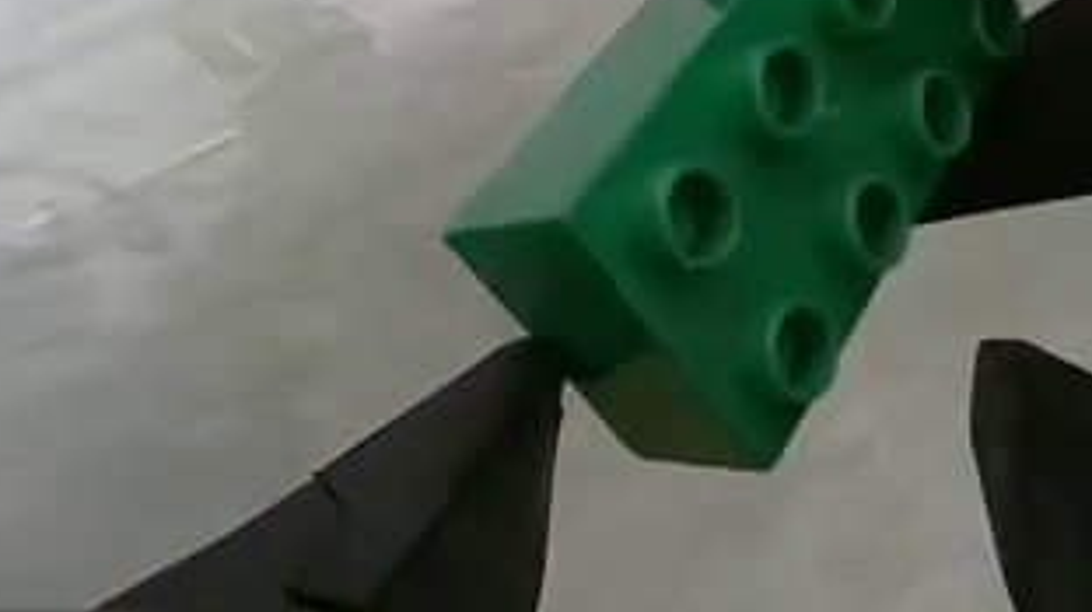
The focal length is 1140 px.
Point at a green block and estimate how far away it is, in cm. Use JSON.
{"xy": [680, 232], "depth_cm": 9.2}
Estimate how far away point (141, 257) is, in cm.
20.0
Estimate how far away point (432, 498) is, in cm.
7.2
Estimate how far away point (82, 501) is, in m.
0.19
